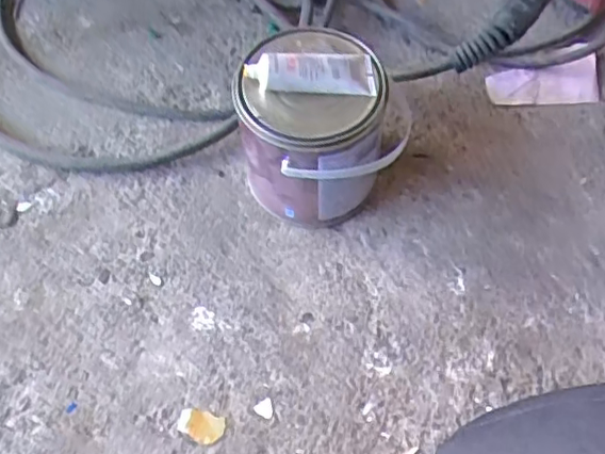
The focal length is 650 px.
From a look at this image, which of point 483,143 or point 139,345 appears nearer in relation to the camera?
point 139,345

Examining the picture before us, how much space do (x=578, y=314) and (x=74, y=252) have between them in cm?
58.4

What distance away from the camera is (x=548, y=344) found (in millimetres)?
705

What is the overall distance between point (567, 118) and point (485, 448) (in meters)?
0.514

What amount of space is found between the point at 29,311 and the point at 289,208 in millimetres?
312

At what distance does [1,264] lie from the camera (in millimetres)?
771

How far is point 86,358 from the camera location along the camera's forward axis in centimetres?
71.9

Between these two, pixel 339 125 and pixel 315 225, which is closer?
pixel 339 125

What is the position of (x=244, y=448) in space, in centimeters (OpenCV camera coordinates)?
(-5.9, 22.5, 66.7)

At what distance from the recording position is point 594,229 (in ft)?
2.528

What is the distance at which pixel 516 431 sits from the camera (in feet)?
1.666

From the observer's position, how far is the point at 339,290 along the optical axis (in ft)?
2.422

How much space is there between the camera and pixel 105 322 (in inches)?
28.99

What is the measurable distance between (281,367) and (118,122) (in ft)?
1.262

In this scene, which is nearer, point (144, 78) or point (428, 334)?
point (428, 334)

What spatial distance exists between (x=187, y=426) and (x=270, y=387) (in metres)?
0.092

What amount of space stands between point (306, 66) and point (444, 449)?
38.1 centimetres

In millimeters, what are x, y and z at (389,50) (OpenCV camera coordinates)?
(123, -249, 915)

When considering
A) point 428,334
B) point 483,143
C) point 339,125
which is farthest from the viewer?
point 483,143

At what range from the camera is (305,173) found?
2.149 ft

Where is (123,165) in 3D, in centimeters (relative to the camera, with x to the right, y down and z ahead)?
(-22.2, -7.6, 82.2)

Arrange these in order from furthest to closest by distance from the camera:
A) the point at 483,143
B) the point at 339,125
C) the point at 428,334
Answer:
the point at 483,143
the point at 428,334
the point at 339,125

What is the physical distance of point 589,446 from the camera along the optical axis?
1.439 feet
